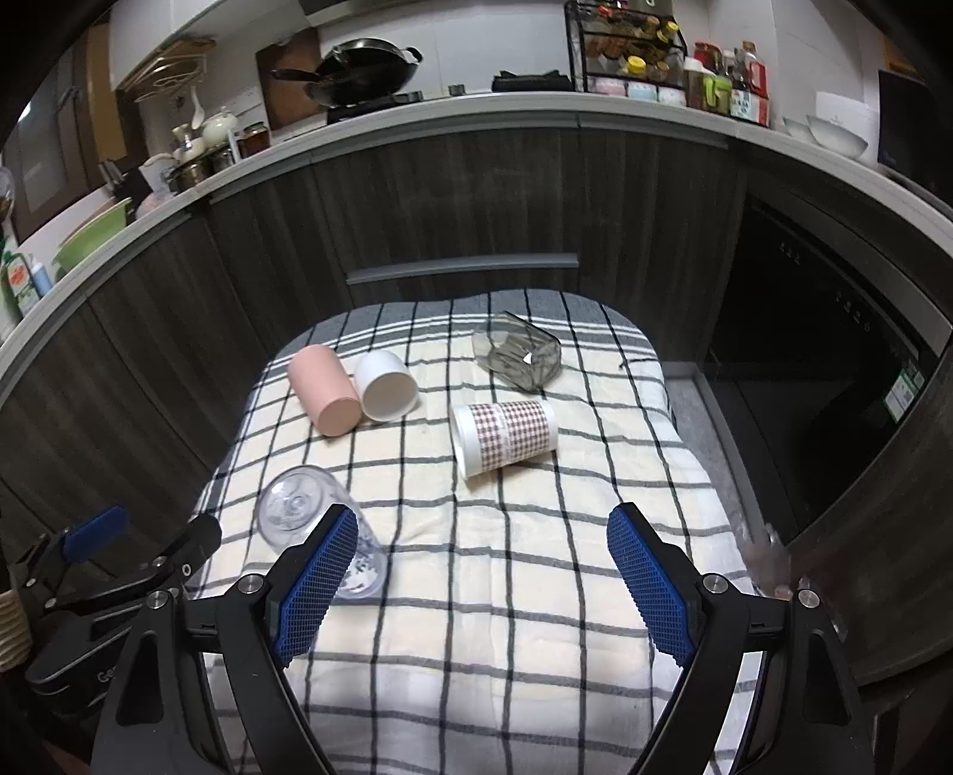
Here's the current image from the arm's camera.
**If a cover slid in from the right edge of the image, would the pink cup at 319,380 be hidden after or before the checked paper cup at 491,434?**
after

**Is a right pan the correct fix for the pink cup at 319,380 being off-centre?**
no

